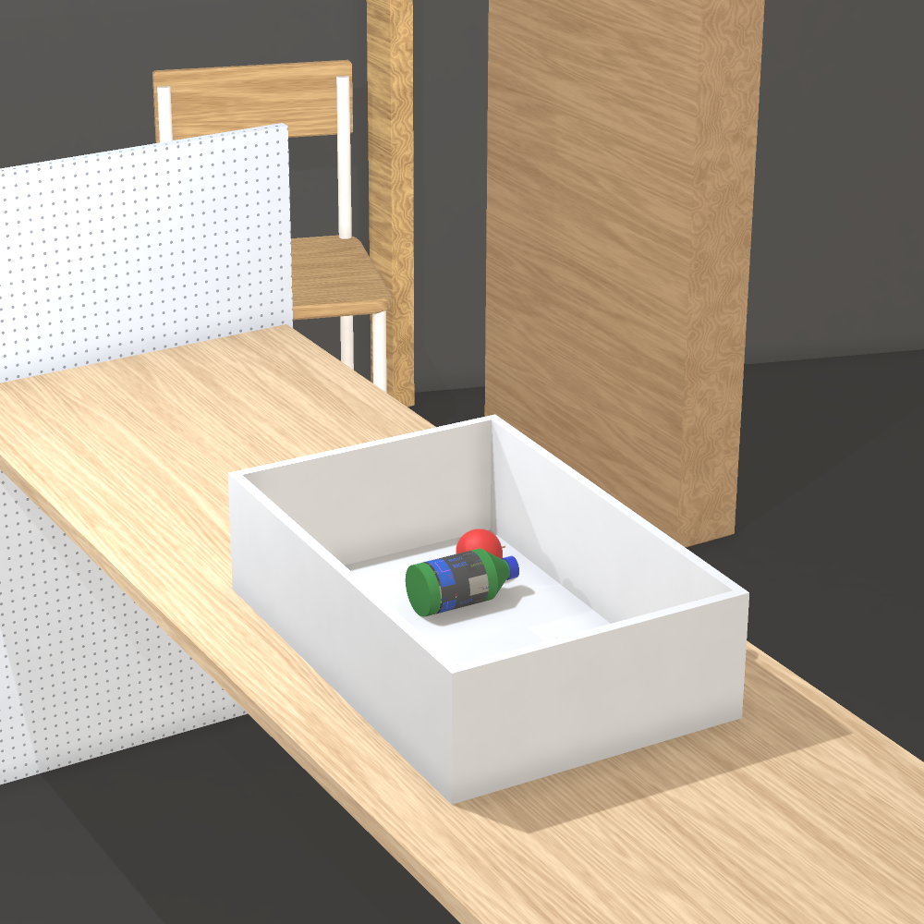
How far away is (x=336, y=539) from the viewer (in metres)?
3.278

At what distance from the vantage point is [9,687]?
13.440ft

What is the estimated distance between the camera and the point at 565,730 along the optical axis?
281.0 centimetres

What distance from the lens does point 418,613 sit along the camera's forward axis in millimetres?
3172

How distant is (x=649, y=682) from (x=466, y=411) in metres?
2.806

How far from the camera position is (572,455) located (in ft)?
17.218

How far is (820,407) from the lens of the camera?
222.45 inches

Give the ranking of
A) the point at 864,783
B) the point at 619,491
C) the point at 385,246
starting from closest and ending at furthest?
the point at 864,783 < the point at 619,491 < the point at 385,246

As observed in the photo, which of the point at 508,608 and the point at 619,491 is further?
the point at 619,491

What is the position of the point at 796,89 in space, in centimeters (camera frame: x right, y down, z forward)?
(76.9, -85.8, 562.5)

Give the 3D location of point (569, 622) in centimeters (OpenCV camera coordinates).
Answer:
(13.9, 20.7, 315.6)

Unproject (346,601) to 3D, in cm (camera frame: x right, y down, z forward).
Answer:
(-13.7, 16.6, 291.2)

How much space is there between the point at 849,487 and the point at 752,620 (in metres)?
0.665

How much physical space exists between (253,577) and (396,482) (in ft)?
0.831

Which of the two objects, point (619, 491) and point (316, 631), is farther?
point (619, 491)

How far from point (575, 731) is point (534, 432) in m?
2.577

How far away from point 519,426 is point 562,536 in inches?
86.76

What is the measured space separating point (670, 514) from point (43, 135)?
5.199ft

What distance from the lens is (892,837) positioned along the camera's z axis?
2.709 metres

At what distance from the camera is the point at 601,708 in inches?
111.24

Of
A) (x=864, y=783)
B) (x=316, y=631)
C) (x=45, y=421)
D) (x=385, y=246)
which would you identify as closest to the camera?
(x=864, y=783)

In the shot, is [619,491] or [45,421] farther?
[619,491]

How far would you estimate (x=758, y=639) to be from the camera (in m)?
4.636
